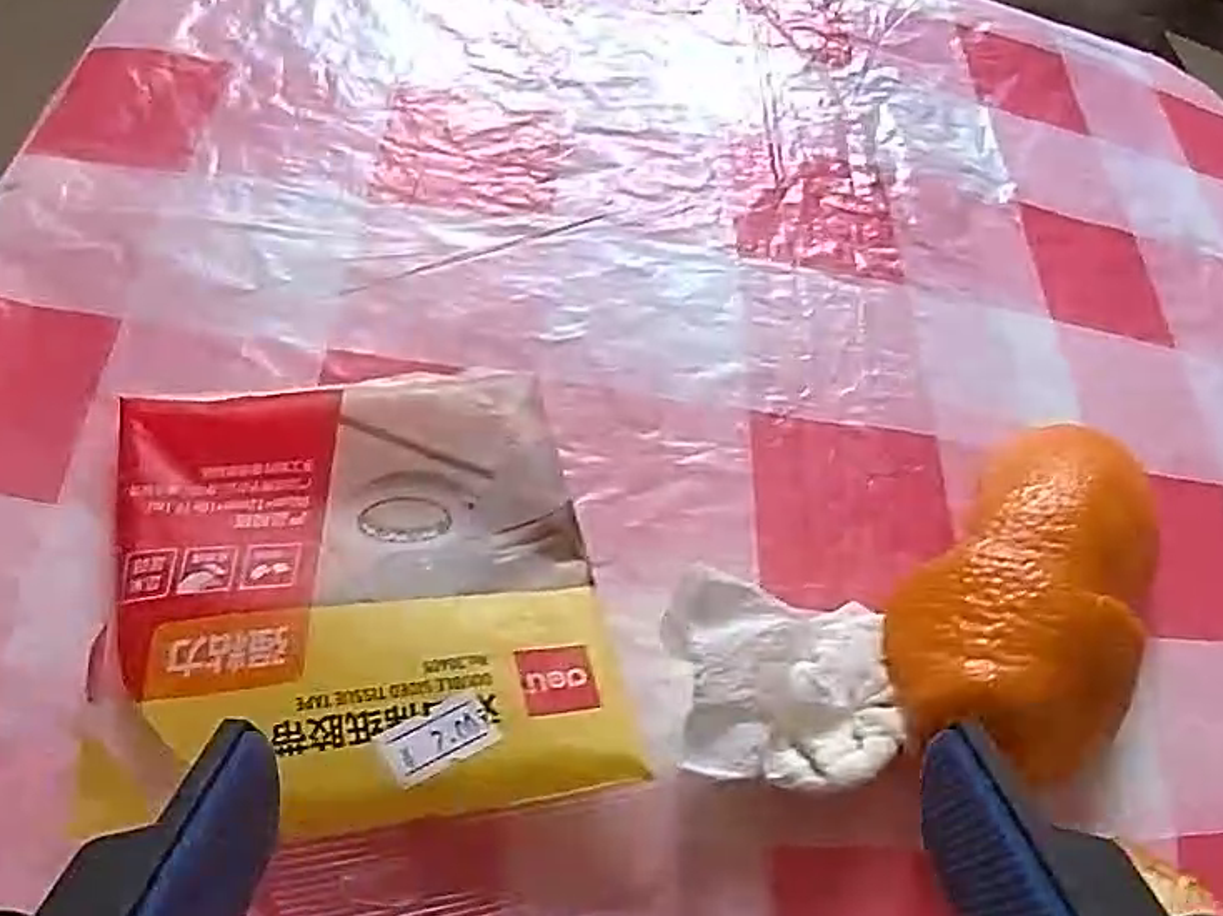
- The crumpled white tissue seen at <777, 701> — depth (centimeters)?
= 19.9
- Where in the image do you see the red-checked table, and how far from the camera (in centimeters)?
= <602, 185>, 30.1 cm
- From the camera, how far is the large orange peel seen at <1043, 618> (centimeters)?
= 20.3
